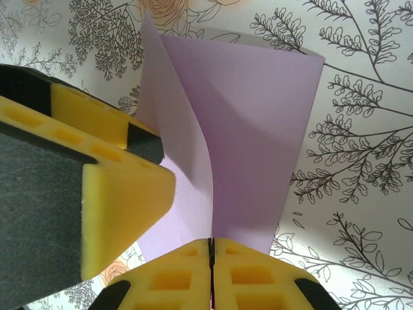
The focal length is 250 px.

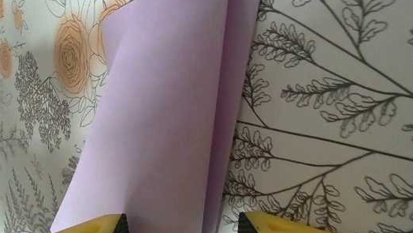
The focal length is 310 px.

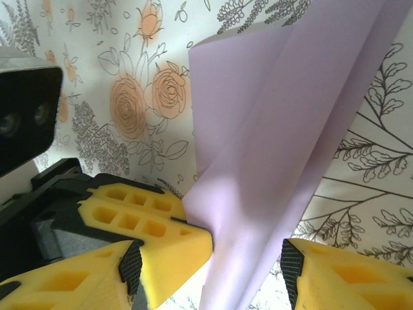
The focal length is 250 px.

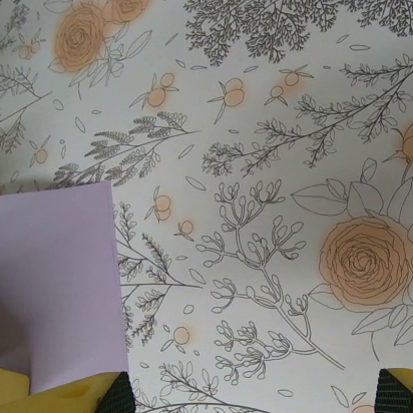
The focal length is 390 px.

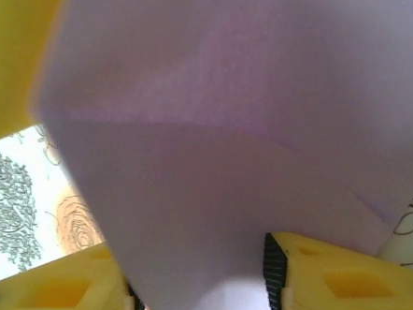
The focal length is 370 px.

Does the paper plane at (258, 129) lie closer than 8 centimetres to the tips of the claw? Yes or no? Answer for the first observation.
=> Yes
